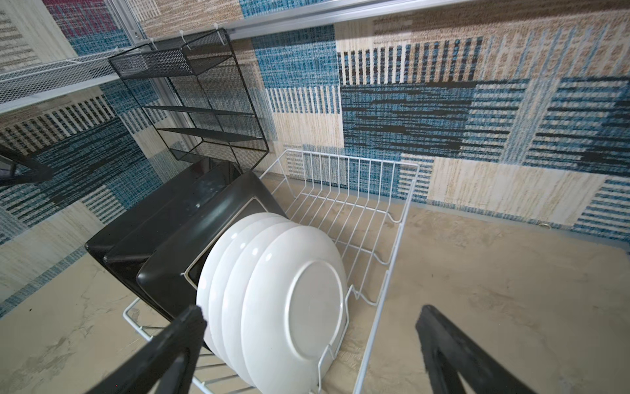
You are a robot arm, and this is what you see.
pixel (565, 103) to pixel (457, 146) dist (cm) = 15.1
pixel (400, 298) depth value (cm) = 37.8
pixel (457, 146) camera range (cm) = 45.0
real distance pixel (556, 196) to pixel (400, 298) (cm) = 34.9
